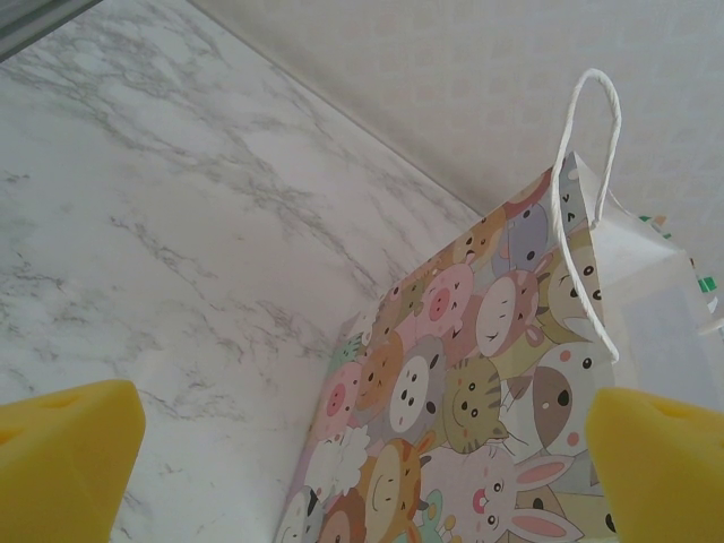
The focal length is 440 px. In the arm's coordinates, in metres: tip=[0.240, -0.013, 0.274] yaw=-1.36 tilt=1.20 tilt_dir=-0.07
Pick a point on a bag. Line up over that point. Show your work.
Bag: at (446, 438)
Spot straight below the gripper: (127, 509)
Offset right in the picture ≈ 0.115 m
Offset up in the picture ≈ 0.029 m
Picture right, in the arm's axes = (cos(yaw), sin(yaw)) = (cos(-1.36), sin(-1.36)) = (0.209, -0.978)
Picture up, in the arm's axes = (-sin(yaw), cos(yaw)) = (0.978, 0.209)
Move = offset right * picture right + offset up * picture up = 0.115 * (0.209, -0.978) + 0.029 * (0.978, 0.209) = (0.052, -0.106) m
Target = tip + move = (0.240, -0.013) + (0.052, -0.106) = (0.292, -0.119) m
Length of the move = sqrt(0.052^2 + (-0.106)^2) = 0.118 m
Lined up to begin with (within 0.02 m)? 0.118 >= 0.02, so no
